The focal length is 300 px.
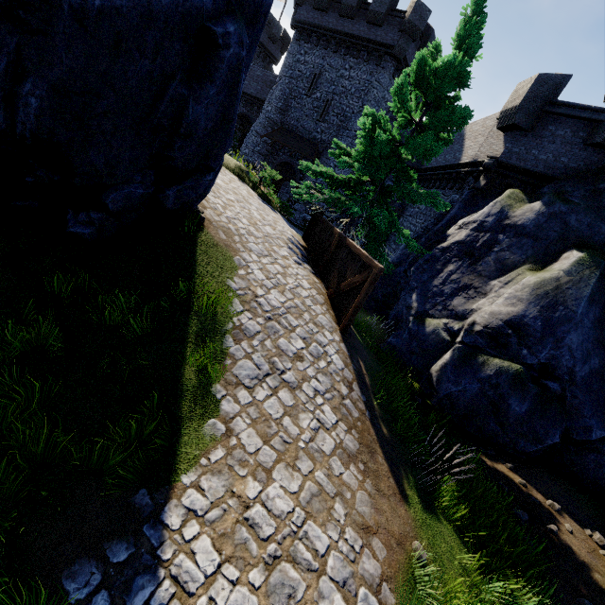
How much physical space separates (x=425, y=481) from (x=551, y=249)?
29.6 feet

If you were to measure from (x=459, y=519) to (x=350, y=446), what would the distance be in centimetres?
244

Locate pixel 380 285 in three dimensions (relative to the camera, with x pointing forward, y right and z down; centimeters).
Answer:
(1485, 383, -81)

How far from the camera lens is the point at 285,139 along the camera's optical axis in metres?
26.7

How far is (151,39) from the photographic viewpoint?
3.32 meters

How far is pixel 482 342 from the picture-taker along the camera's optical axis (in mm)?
9375

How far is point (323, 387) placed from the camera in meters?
5.92

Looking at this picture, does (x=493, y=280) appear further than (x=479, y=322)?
Yes

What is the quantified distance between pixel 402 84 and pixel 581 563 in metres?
13.6

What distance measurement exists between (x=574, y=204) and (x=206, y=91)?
41.0ft

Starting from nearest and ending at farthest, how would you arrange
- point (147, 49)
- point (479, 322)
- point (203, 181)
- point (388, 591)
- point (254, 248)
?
point (147, 49), point (388, 591), point (203, 181), point (254, 248), point (479, 322)

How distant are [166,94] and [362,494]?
20.7 ft

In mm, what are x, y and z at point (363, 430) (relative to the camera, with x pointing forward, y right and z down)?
(5762, 1161, 2440)

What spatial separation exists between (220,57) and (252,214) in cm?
658

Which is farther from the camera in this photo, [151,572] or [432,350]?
[432,350]

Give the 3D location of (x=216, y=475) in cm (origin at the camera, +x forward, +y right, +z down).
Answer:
(392, -112, 225)

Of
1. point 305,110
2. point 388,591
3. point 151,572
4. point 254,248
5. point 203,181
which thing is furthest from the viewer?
point 305,110

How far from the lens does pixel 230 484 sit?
390cm

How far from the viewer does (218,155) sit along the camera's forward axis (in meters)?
5.42

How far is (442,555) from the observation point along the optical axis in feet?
15.4

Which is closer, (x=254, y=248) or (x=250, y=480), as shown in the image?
(x=250, y=480)

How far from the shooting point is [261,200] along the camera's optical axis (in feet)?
45.6

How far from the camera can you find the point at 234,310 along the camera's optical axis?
5840mm
